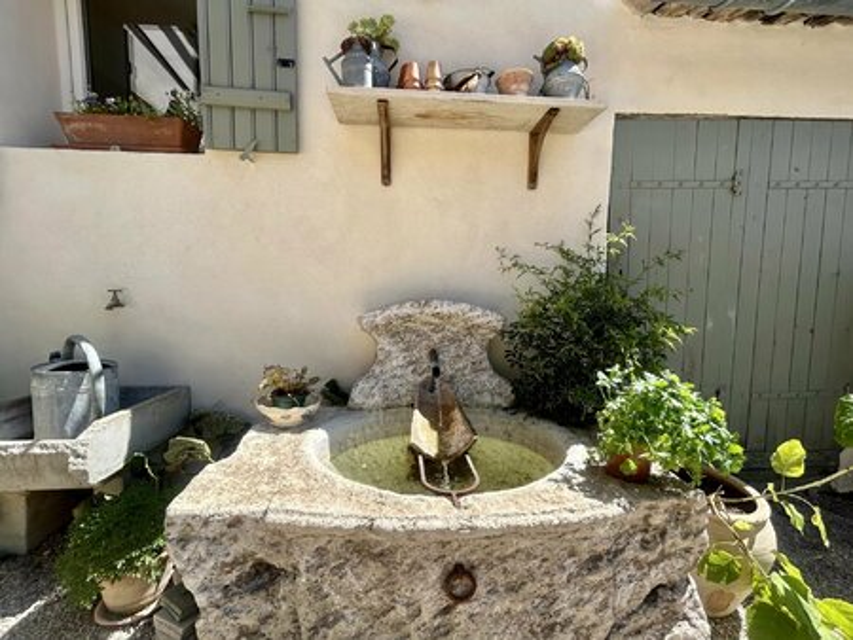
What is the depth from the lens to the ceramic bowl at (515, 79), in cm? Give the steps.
Opposite edges: (495, 81), (533, 81)
True size parallel to the image plane: about 17.1 cm
Apparent size = 533 - 495 = 38 px
Focal length: about 500 px
Distance = focal length * true size / apparent size = 500 * 17.1 / 38 = 225.0 cm
